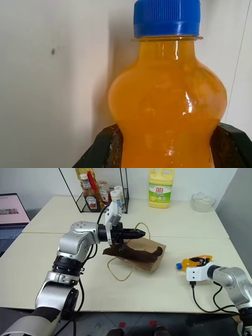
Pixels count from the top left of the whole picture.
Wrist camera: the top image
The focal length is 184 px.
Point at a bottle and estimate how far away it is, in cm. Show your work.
Location: (168, 139)
Endpoints: (110, 110), (224, 110)
Size in pixels = 224 - 110 = 114 px
Physical size ≈ 5.5 cm
Distance = focal length * physical size / size in pixels = 184 * 5.5 / 114 = 8.9 cm
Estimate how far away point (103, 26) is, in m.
0.094
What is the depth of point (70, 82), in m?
0.086
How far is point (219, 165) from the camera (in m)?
0.086
